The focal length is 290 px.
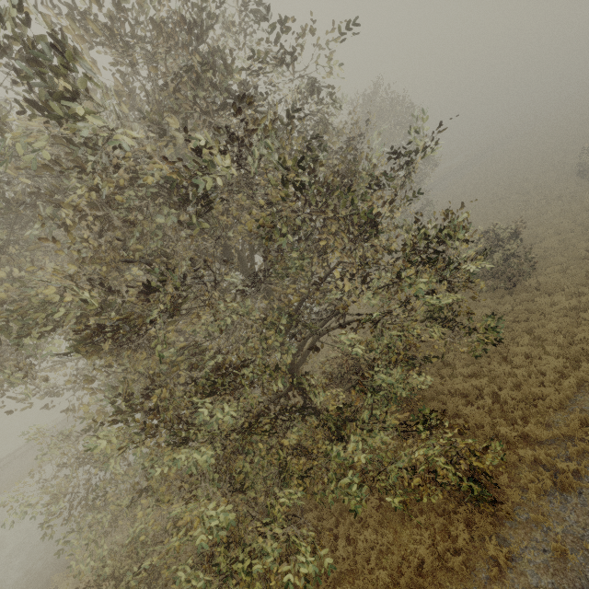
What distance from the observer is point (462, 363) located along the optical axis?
13789mm

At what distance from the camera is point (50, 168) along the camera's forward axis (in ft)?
13.0

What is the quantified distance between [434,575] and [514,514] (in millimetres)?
2841

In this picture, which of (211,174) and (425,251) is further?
(425,251)

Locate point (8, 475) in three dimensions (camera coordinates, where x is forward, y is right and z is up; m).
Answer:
(22.95, -22.27, -14.09)

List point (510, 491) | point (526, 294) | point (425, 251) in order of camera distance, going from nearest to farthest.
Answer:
1. point (425, 251)
2. point (510, 491)
3. point (526, 294)

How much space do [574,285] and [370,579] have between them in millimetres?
16300

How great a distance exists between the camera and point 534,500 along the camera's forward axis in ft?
28.0

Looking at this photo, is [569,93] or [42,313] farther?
[569,93]

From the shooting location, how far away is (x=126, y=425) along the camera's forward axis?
562 cm

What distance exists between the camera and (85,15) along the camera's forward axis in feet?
15.1

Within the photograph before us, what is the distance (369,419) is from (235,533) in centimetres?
505

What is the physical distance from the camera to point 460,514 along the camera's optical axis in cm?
887

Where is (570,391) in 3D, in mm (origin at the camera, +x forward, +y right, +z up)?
(10594, 9915, -3493)

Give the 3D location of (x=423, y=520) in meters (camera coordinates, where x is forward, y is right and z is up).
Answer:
(9.09, 3.99, -6.97)

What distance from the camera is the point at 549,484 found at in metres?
8.46

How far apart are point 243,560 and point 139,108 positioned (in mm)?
10483

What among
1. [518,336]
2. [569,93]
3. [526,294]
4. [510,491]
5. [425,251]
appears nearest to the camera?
[425,251]

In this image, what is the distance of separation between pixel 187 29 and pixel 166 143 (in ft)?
5.73

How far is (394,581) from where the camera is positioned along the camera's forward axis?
829cm

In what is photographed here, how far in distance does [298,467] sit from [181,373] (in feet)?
13.2

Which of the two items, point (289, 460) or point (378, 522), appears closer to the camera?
point (289, 460)
